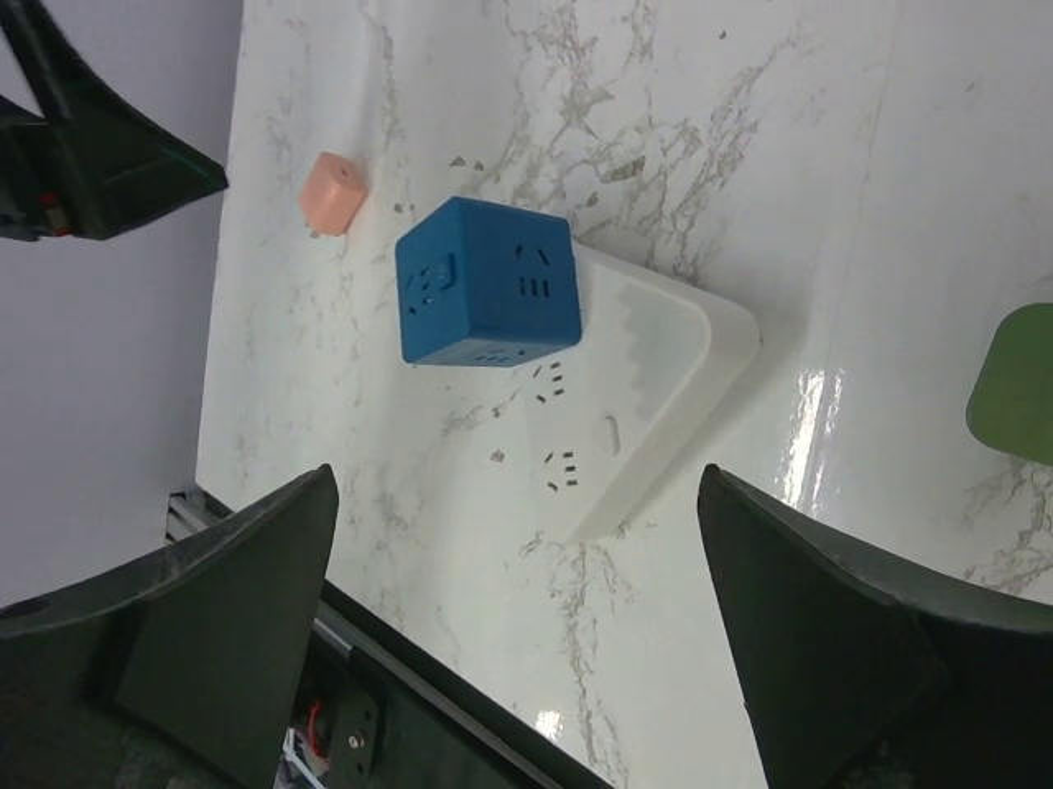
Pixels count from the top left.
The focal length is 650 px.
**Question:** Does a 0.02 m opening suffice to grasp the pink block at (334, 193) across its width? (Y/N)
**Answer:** N

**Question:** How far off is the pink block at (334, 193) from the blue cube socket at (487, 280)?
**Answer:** 0.243 m

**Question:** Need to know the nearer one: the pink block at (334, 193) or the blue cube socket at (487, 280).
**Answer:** the blue cube socket

